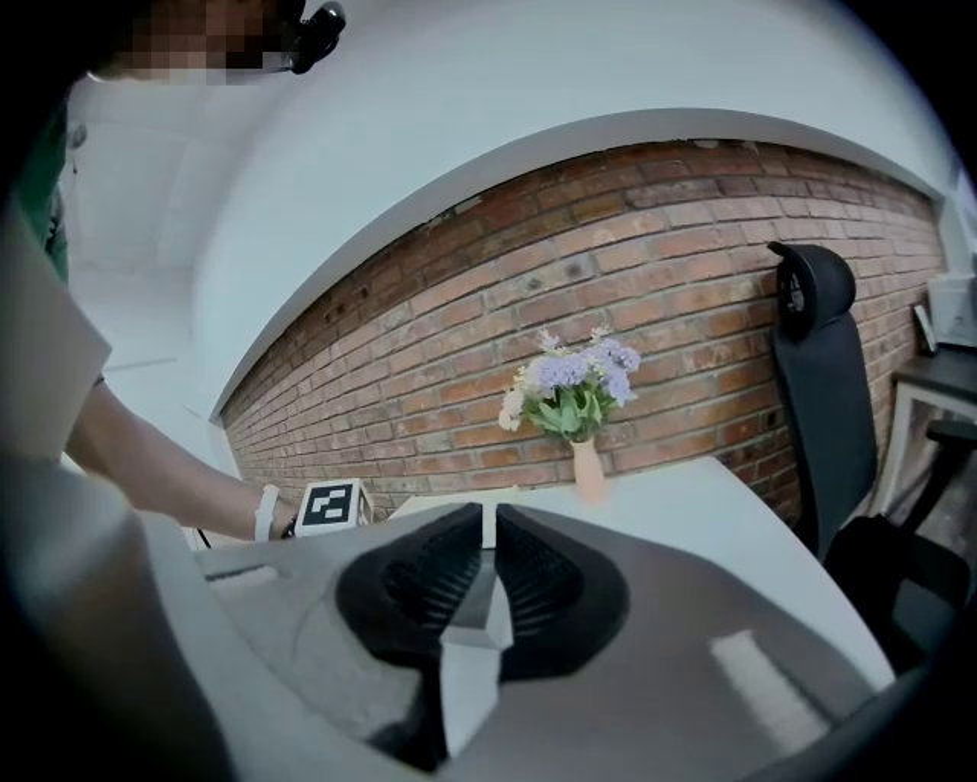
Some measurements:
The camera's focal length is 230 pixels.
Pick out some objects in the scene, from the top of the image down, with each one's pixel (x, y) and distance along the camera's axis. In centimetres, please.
artificial flower bouquet: [568, 393], 37.2 cm
pink vase: [590, 477], 40.9 cm

